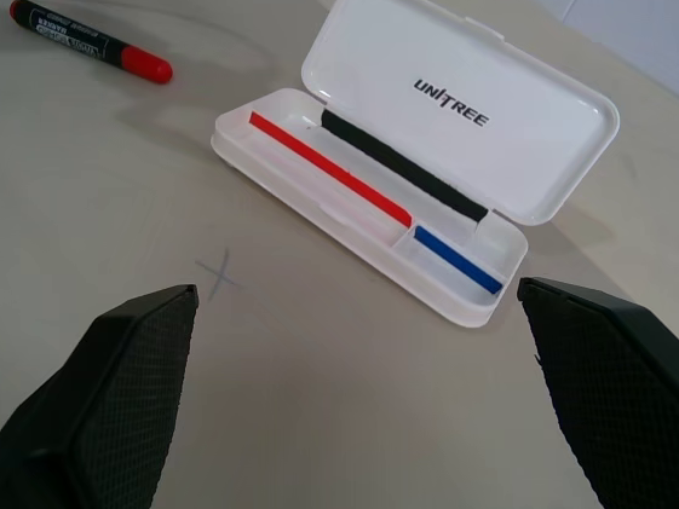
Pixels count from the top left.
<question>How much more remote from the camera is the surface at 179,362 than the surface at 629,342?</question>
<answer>2.2 cm</answer>
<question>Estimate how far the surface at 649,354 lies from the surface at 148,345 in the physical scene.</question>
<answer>7.4 cm</answer>
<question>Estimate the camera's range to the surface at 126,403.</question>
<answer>6.6 cm</answer>
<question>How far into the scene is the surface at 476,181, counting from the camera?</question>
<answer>31.5 cm</answer>
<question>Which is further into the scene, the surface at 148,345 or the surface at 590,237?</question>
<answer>The surface at 590,237</answer>
